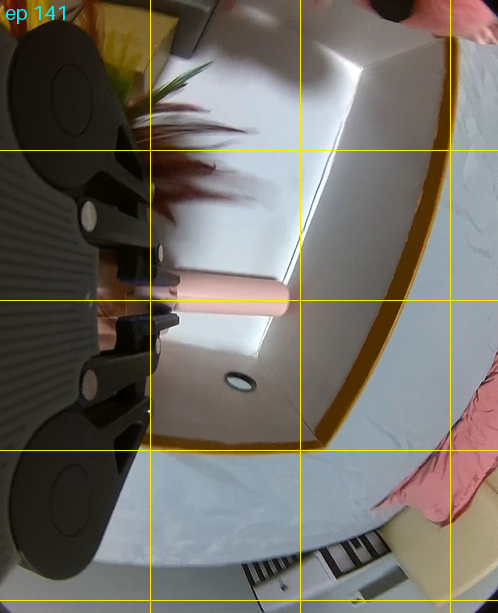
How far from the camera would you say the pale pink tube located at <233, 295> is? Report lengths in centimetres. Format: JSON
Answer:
{"answer_cm": 20.3}
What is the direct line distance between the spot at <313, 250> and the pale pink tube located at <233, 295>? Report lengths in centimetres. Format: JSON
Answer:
{"answer_cm": 6.9}
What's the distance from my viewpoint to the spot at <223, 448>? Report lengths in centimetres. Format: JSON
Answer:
{"answer_cm": 13.3}
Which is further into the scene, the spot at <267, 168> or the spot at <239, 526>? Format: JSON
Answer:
{"answer": "spot at <239, 526>"}
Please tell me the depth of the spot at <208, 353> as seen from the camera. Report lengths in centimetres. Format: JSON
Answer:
{"answer_cm": 23.2}
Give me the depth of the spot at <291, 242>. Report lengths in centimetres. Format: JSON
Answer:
{"answer_cm": 23.1}
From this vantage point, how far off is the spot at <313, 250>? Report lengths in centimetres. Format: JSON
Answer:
{"answer_cm": 21.0}
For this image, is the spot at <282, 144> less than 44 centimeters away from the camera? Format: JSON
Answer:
{"answer": true}
